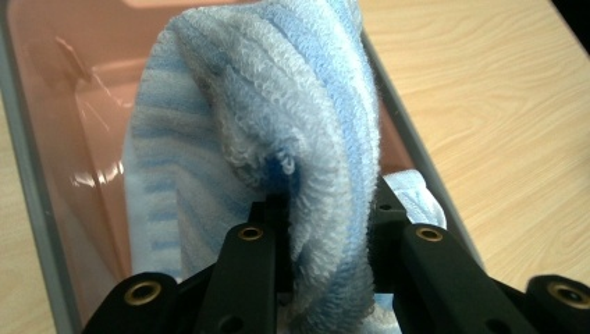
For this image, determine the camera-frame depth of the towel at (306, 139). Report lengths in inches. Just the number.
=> 2.9
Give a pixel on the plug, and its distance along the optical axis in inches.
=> Not in view.
